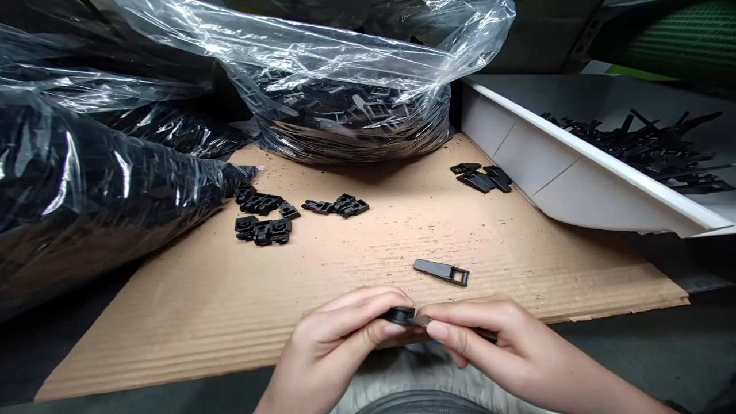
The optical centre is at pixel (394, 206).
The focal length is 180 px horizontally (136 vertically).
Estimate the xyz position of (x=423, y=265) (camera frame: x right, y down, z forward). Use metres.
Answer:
(0.031, 0.083, 0.193)

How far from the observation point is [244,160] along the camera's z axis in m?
0.327

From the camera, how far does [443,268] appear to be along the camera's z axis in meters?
0.189

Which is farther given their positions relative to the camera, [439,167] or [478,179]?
[439,167]

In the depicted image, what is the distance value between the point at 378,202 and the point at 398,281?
0.134 metres

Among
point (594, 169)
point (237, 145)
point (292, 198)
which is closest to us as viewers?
point (594, 169)

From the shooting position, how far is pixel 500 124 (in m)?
0.293

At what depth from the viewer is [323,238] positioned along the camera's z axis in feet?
0.725

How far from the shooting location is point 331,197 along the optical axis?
261 mm

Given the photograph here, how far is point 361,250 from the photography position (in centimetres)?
21.2

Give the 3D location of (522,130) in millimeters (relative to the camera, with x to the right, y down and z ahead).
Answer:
(180, -140, 254)

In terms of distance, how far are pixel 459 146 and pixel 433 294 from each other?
354 mm

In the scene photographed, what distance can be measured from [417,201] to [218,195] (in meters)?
0.263

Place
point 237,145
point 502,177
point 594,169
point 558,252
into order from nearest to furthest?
point 594,169 → point 558,252 → point 502,177 → point 237,145

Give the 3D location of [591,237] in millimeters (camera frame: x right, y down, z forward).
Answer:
(248, 51, 229)

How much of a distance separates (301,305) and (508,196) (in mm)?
313

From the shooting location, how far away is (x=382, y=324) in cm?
12.3

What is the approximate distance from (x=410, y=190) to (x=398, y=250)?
0.124 meters

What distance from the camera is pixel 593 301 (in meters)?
0.179

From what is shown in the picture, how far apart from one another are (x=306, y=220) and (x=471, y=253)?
0.212 m

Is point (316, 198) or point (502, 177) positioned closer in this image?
point (316, 198)

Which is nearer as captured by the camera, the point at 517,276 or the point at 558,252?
the point at 517,276

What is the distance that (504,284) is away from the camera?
7.39 inches
